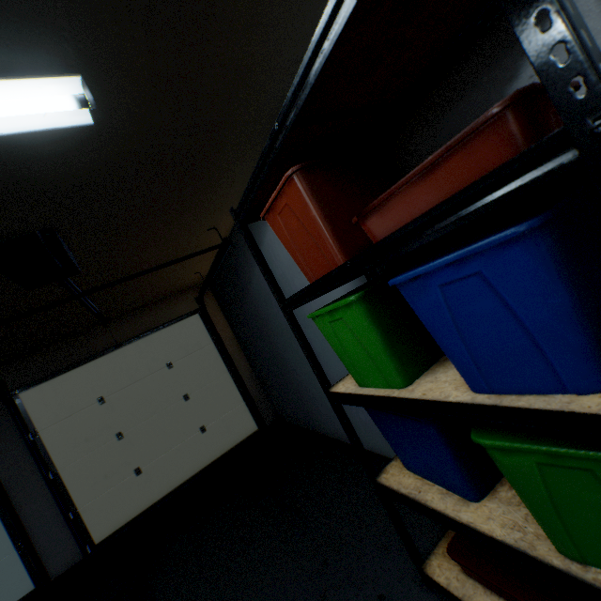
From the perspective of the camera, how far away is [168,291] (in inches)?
166

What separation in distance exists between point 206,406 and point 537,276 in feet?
14.9

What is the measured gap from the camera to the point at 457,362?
78 centimetres

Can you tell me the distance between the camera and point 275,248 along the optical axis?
2.53 meters

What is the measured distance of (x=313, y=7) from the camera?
1.19 meters

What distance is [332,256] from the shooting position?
107 cm

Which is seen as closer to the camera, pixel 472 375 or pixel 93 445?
pixel 472 375

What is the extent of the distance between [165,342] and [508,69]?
4.52 m

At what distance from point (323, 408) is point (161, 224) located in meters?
2.30

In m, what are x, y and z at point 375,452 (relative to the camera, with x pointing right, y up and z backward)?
(0.65, -1.32, -2.62)

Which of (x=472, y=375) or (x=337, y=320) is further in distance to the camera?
(x=337, y=320)

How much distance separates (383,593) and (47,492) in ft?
13.2

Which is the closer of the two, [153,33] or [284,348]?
[153,33]

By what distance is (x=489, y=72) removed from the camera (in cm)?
94

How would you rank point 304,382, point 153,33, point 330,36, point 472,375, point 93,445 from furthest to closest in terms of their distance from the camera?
point 93,445, point 304,382, point 153,33, point 472,375, point 330,36

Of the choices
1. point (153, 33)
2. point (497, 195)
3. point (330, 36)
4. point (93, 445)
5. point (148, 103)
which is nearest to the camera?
point (497, 195)

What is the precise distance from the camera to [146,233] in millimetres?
2281

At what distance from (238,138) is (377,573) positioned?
251cm

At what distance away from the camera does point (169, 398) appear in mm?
4230

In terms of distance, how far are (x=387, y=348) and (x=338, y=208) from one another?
1.69 ft

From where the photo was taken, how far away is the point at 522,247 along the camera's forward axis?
1.81 ft

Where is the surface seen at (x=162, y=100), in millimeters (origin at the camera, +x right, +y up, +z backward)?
(-571, 833, -1248)

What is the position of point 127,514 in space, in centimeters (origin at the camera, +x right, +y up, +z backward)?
(-217, -267, -376)
